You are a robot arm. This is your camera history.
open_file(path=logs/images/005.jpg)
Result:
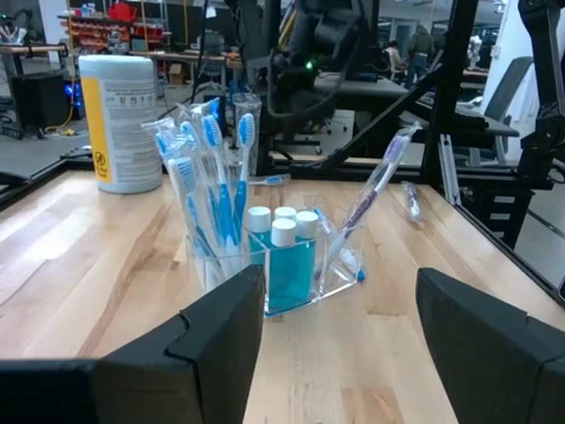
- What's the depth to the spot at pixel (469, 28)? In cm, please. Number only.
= 66.5
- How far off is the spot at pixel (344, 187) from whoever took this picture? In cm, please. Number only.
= 77.1
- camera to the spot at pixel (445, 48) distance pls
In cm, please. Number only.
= 68.7
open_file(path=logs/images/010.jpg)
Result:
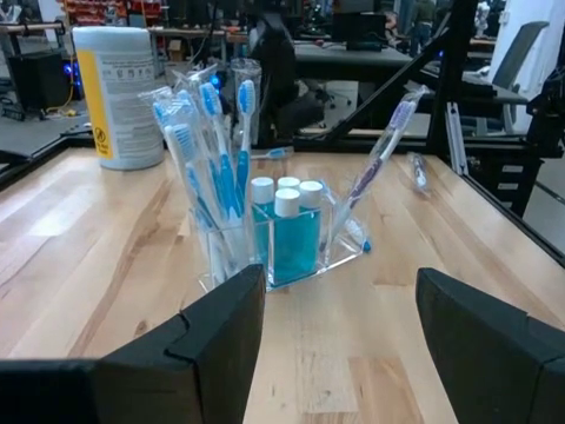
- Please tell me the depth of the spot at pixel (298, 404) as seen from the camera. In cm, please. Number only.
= 27.6
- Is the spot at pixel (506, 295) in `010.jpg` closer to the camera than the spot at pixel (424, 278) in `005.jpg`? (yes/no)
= No.
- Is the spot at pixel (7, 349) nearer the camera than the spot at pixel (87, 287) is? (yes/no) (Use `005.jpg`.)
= Yes.
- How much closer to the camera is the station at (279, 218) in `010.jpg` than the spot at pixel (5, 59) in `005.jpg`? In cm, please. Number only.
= 333.4
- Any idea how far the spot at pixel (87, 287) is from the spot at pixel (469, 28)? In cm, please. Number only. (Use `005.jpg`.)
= 72.7
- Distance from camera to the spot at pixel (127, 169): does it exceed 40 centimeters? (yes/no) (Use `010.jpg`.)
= Yes.
